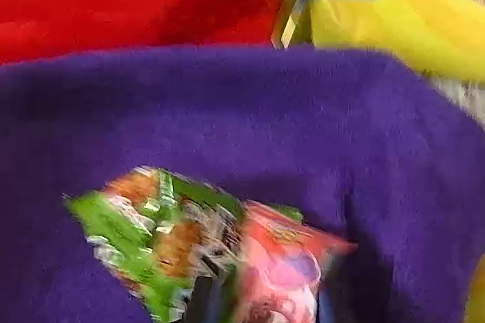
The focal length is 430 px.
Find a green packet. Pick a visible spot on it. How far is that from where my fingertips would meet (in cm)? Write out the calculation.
Where the fingertips would meet: pixel (271, 300), depth ≈ 12.9 cm
Green packet: pixel (156, 232), depth ≈ 12.0 cm
Ahead = object depth − fingertip depth = 12.0 − 12.9 = -0.9 cm
Right of the fingertips ≈ -3.3 cm
Down from the fingertips ≈ -2.2 cm
Distance = √(ahead² + right² + down²) = √((-0.9)² + (-3.3)² + (-2.2)²) = 4.1 cm
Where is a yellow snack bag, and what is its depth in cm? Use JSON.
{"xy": [439, 5], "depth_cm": 18.6}
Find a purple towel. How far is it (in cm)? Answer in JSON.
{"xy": [53, 129], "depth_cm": 19.9}
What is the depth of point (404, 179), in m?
0.154
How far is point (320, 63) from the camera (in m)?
0.175
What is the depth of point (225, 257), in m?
0.122
